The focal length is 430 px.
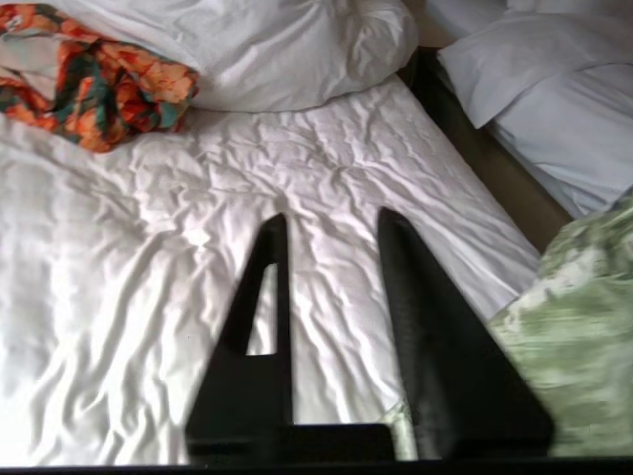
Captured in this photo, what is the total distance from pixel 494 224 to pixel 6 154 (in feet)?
2.848

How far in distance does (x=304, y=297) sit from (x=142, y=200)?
1.022 feet

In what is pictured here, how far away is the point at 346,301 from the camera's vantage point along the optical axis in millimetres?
627

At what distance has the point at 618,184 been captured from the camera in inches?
46.79

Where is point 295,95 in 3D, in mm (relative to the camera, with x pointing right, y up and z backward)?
(-48, 309, -924)

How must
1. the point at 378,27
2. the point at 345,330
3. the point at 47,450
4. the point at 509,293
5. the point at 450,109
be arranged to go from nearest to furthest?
the point at 47,450
the point at 345,330
the point at 509,293
the point at 378,27
the point at 450,109

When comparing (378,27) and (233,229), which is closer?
(233,229)

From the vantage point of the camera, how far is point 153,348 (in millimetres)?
511

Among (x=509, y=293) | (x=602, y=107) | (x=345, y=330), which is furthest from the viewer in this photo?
(x=602, y=107)

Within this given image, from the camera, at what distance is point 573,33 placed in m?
1.461

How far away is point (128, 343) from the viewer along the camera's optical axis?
1.663ft

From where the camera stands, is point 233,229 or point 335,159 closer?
point 233,229

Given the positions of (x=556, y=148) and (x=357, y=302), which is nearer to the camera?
(x=357, y=302)

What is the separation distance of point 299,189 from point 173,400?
426 millimetres

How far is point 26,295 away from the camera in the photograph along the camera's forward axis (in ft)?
1.690

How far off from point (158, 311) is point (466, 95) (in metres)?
1.346

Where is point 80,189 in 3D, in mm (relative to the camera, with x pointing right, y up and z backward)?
(-378, 78, -658)

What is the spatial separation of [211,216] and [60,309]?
0.849 ft

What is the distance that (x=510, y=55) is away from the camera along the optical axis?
1427mm

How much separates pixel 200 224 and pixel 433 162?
0.522m

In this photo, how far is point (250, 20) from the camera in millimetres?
815

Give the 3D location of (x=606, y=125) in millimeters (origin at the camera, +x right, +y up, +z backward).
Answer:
(812, 314, -1232)

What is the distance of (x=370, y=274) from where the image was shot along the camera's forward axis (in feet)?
2.205
